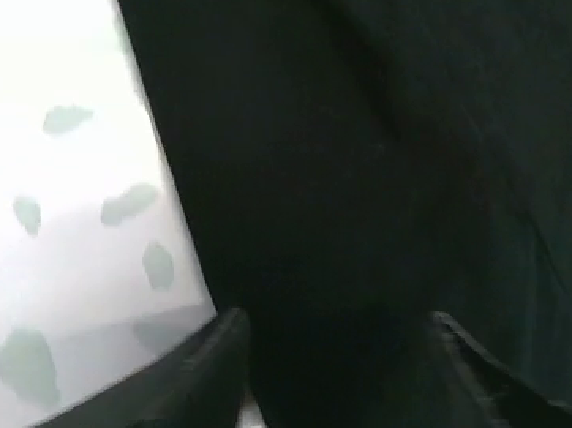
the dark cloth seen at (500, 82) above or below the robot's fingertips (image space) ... Above.
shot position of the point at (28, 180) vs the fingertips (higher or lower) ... Higher.
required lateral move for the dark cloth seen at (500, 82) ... Right.
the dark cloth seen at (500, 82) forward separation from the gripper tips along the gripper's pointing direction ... 3 in.
